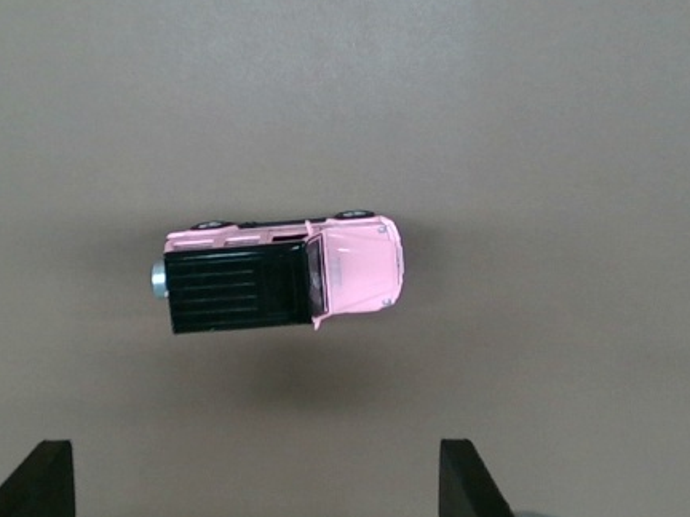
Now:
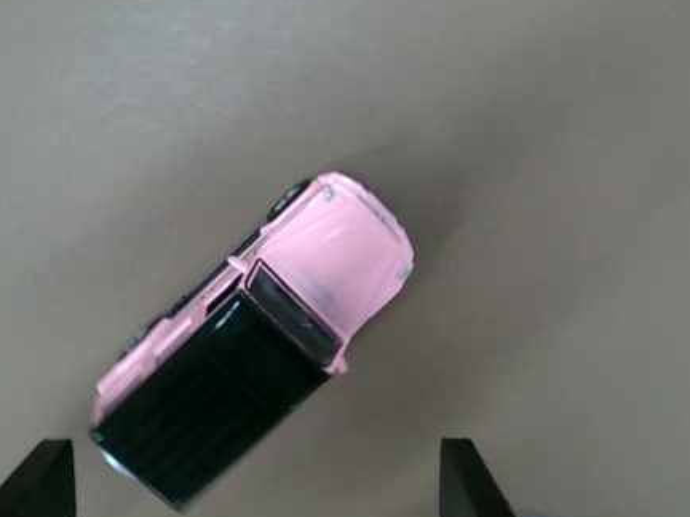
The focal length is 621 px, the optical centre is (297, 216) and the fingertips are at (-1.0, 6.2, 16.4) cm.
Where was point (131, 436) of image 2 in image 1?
[186, 274]
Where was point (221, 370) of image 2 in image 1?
[260, 275]
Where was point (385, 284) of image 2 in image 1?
[371, 301]
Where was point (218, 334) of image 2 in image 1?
[275, 255]
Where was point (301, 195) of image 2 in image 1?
[365, 218]
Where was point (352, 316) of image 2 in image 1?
[341, 303]
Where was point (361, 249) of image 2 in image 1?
[374, 271]
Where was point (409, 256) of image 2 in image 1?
[395, 296]
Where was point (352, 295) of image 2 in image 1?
[350, 292]
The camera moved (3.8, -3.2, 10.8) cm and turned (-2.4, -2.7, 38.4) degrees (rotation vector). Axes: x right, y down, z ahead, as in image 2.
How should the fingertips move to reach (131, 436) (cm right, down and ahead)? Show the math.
Same point in image 1: (186, 274)
Lens distortion: small
Without the rotation = (186, 274) rotated by (2.4, 2.7, -38.4) degrees = (265, 296)
Shift in y = 296 − 436 = -140 px
Pixels from centre = 296 − 216 = 80 px
Depth = (focal length × move down − pixels from centre × move ahead) ÷ shift = (621 × (-3.2) − 80 × 10.8) ÷ (-140) = (-1987.2 − 864) ÷ (-140) = -2851.2 ÷ (-140) = 20.4 cm
Right of the camera = (x − centre x) × depth ÷ focal length = (131 − 297) × 20.4 ÷ 621 = -5.5 cm
Down from the camera = (y − centre y) × depth ÷ focal length = (436 − 216) × 20.4 ÷ 621 = 7.2 cm
Offset = (right, down, depth) − fingertips = (-5.5, 7.2, 20.4) − (-1.0, 6.2, 16.4) = (-4.5, 1.0, 4.0) cm
Would closing now pinch that exact spot? no
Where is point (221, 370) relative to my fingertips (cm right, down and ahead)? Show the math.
Same point in image 1: (260, 275)
Lens distortion: small
Without the rotation = (260, 275) rotated by (2.4, 2.7, -38.4) degrees = (323, 251)
Shift in y = 251 − 370 = -119 px
Pixels from centre = 251 − 216 = 35 px
Depth = (focal length × move down − pixels from centre × move ahead) ÷ shift = (621 × (-3.2) − 35 × 10.8) ÷ (-119) = (-1987.2 − 378) ÷ (-119) = -2365.2 ÷ (-119) = 19.9 cm
Right of the camera = (x − centre x) × depth ÷ focal length = (221 − 297) × 19.9 ÷ 621 = -2.4 cm
Down from the camera = (y − centre y) × depth ÷ focal length = (370 − 216) × 19.9 ÷ 621 = 4.9 cm
Offset = (right, down, depth) − fingertips = (-2.4, 4.9, 19.9) − (-1.0, 6.2, 16.4) = (-1.4, -1.3, 3.5) cm
Would closing now pinch that exact spot? no
